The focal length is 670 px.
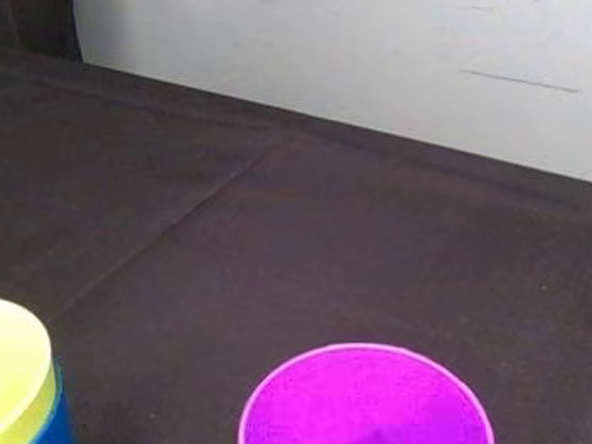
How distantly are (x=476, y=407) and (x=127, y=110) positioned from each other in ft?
1.397

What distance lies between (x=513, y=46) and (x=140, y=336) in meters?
0.511

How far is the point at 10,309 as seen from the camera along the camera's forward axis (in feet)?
0.617

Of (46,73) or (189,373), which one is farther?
(46,73)

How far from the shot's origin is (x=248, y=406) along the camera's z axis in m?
0.170

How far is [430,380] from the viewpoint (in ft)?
0.601

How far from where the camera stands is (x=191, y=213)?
0.403m

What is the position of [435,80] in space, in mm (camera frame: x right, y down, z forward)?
(152, -153, 734)

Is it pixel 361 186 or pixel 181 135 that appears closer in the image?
pixel 361 186

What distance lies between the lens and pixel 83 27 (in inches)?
39.72

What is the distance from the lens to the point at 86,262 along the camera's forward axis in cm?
36.5

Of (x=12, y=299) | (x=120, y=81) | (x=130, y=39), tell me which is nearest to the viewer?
(x=12, y=299)

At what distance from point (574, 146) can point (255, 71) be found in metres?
0.401

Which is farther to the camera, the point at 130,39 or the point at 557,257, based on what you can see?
the point at 130,39

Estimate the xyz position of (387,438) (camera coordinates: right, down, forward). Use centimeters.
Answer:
(2.8, 6.7, 20.1)

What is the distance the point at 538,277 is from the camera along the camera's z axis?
343 millimetres

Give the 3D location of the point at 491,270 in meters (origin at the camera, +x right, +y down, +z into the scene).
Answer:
(0.103, 0.026, 0.349)

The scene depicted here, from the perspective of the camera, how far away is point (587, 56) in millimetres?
634

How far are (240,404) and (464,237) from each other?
0.551 feet

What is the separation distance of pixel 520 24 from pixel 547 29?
1.05 inches

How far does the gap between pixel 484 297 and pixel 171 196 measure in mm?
203

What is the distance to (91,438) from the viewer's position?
0.265m

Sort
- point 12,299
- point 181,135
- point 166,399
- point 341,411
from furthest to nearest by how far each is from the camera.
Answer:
point 181,135
point 12,299
point 166,399
point 341,411
